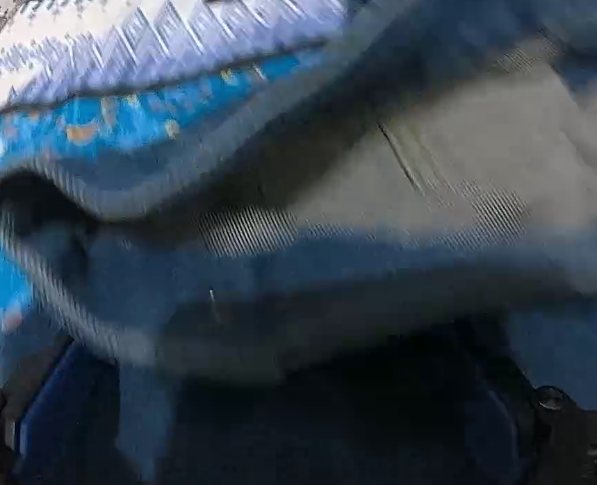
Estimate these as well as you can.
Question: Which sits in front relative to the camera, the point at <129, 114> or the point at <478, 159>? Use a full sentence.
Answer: For the point at <129, 114> versus the point at <478, 159>, closer to the camera is the point at <478, 159>.

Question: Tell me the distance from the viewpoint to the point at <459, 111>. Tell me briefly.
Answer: The depth of the point at <459, 111> is 138 millimeters.

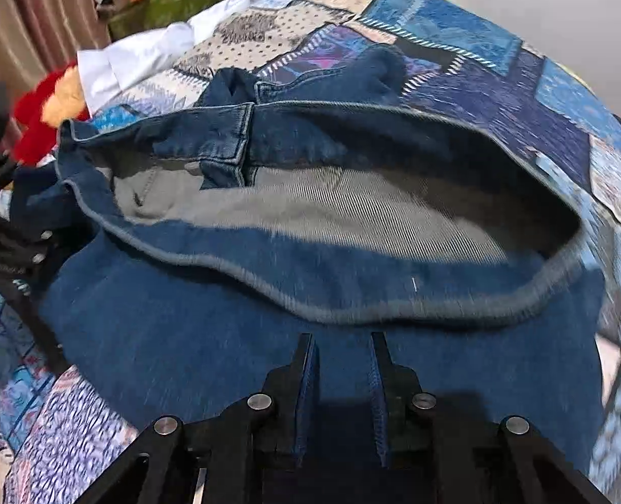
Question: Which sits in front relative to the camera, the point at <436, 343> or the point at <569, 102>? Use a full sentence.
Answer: For the point at <436, 343> versus the point at <569, 102>, closer to the camera is the point at <436, 343>.

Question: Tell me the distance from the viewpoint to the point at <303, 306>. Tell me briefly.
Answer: The depth of the point at <303, 306> is 130 millimeters.

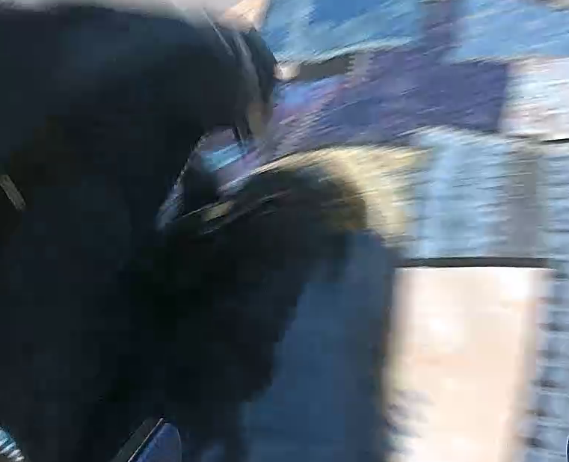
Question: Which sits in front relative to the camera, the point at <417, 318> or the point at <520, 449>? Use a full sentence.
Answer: For the point at <417, 318> versus the point at <520, 449>, closer to the camera is the point at <520, 449>.

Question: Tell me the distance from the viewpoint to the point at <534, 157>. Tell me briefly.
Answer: The depth of the point at <534, 157> is 306 millimeters.

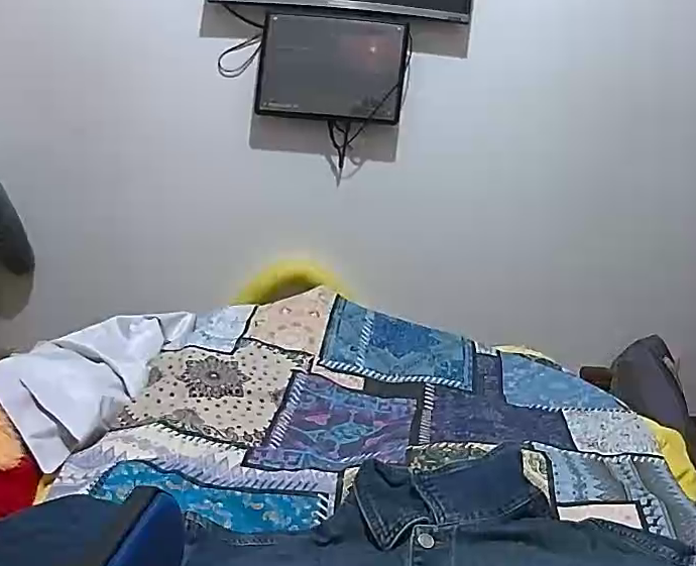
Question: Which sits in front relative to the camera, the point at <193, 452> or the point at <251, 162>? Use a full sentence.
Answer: For the point at <193, 452> versus the point at <251, 162>, closer to the camera is the point at <193, 452>.

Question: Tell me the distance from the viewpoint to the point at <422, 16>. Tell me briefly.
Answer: The depth of the point at <422, 16> is 1635 millimeters.

